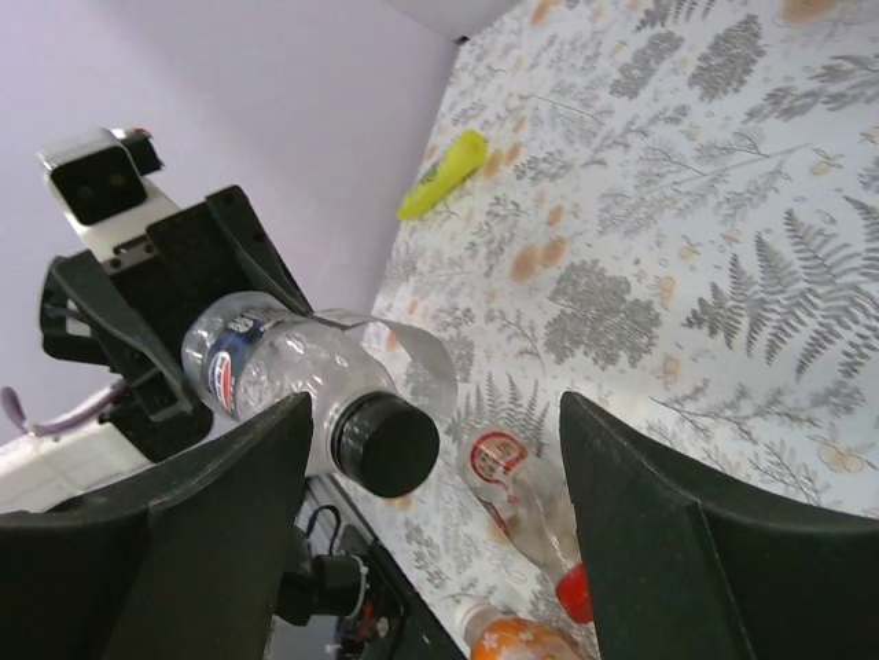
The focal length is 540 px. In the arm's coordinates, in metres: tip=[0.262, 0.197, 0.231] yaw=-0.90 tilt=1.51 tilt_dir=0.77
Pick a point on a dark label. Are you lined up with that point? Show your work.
Dark label: at (242, 333)
Going straight down, the gripper lands at: (834, 520)
Offset right in the picture: about -0.076 m
Offset up in the picture: about 0.052 m
Picture right, in the arm's axes = (cos(yaw), sin(yaw)) = (cos(-0.90), sin(-0.90)) = (0.622, -0.783)
Picture up, in the arm's axes = (-sin(yaw), cos(yaw)) = (0.783, 0.622)
Move = offset right * picture right + offset up * picture up = -0.076 * (0.622, -0.783) + 0.052 * (0.783, 0.622) = (-0.007, 0.092) m
Target = tip + move = (0.262, 0.197) + (-0.007, 0.092) = (0.255, 0.289) m
Length of the move = sqrt((-0.007)^2 + 0.092^2) = 0.092 m
Lined up (within 0.02 m)? 0.092 >= 0.02, so no
